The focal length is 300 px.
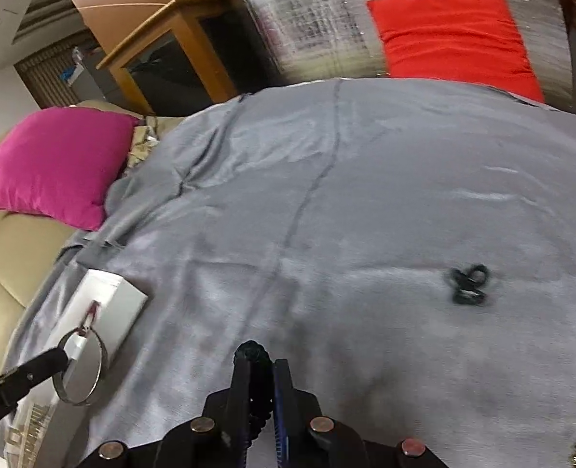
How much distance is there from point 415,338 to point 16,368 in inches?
11.15

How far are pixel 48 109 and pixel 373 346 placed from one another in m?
0.900

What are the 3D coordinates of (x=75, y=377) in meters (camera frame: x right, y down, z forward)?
(-0.225, 0.142, 0.226)

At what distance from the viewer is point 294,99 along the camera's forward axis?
0.556 m

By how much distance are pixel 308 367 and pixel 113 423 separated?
0.198 m

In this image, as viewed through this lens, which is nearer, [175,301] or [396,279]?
[396,279]

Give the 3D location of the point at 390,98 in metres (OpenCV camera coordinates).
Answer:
(0.201, -0.269, 0.508)

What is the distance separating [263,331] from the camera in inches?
9.58

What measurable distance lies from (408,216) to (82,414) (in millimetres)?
415

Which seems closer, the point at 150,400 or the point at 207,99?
the point at 150,400

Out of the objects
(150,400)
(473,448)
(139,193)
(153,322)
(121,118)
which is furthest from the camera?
(121,118)

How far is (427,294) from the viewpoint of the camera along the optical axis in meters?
0.213

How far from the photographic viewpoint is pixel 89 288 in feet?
1.178

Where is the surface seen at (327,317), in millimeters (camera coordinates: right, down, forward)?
(33, 67, 235)

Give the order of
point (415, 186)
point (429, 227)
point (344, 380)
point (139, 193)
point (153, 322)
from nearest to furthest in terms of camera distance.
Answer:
point (344, 380) < point (429, 227) < point (153, 322) < point (415, 186) < point (139, 193)

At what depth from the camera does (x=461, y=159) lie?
1.097 ft

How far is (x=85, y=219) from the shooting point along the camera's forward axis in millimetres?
508

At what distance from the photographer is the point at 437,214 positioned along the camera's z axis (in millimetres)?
276

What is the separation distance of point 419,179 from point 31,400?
0.604 meters

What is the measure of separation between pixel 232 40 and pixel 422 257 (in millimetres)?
933

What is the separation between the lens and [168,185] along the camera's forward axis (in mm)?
572

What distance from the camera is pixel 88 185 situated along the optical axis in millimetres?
533

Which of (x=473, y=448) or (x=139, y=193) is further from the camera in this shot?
(x=139, y=193)
